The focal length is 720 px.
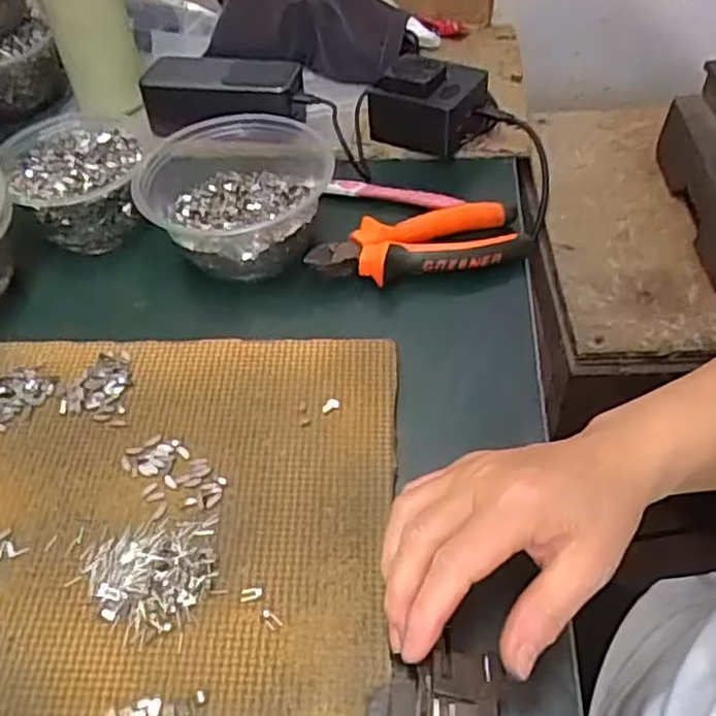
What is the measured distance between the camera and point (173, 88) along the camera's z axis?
586mm

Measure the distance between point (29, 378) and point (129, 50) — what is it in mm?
363

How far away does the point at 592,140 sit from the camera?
61.5 cm

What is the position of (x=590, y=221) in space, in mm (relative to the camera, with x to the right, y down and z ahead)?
(177, -104, 552)

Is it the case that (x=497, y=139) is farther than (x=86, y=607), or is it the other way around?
(x=497, y=139)

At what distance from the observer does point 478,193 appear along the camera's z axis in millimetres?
586

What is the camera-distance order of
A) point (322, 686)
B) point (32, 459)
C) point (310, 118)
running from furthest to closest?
point (310, 118), point (32, 459), point (322, 686)

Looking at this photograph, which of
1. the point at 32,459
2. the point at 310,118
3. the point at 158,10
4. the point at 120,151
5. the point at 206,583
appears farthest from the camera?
the point at 158,10

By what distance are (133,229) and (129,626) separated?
30.2cm

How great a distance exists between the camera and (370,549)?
361 millimetres

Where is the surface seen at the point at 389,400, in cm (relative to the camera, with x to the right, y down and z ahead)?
(1.8, 2.5, 42.3)

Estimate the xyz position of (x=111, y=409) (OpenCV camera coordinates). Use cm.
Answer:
(-14.6, 3.0, 42.8)

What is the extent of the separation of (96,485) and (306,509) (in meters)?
0.118

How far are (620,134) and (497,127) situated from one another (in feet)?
0.421

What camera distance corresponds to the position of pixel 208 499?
38.4cm

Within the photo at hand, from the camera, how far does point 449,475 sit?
346 mm

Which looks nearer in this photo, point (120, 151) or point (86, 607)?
point (86, 607)

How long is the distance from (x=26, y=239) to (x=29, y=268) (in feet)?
0.069

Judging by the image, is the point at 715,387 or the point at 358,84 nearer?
the point at 715,387

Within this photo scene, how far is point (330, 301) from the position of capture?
51.0 cm

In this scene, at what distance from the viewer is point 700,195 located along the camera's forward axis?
20.12 inches

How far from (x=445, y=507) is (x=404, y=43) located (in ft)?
1.488

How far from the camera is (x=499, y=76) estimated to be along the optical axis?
65.3 cm
